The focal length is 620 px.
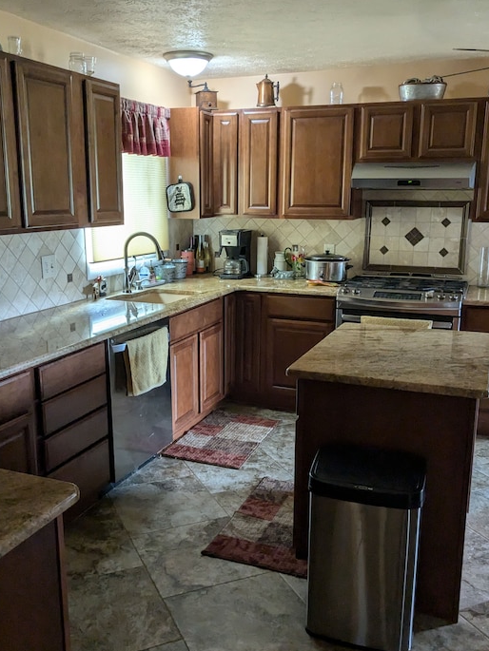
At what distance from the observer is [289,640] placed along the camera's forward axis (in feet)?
7.37

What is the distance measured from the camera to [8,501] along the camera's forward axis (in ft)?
4.31

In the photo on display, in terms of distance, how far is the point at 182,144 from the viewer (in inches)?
189

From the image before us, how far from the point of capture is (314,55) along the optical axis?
4273 millimetres

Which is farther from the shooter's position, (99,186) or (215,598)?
(99,186)

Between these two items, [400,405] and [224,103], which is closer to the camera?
[400,405]

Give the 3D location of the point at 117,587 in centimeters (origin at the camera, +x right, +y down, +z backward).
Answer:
(-53, 109, -253)

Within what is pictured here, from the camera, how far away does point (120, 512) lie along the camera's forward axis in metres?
3.15

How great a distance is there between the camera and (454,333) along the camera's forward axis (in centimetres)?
305

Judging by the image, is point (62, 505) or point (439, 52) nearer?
point (62, 505)

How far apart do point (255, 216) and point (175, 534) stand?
2704mm

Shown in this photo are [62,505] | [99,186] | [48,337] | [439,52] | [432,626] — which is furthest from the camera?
[439,52]

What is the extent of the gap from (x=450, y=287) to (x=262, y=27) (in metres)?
2.12

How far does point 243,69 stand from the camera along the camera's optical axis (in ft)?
15.7

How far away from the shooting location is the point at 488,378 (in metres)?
2.28

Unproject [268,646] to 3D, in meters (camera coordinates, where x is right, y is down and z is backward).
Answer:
(0.09, 1.17, -2.21)

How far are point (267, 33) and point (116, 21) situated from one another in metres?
0.88

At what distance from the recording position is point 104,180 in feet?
11.5

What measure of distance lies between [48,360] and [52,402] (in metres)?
0.20

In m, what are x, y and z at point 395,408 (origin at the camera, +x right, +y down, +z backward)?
(0.57, 0.32, -2.36)

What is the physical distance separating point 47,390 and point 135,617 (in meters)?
1.02

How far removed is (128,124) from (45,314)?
157cm

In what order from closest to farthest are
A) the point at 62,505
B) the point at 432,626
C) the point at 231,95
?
the point at 62,505 → the point at 432,626 → the point at 231,95
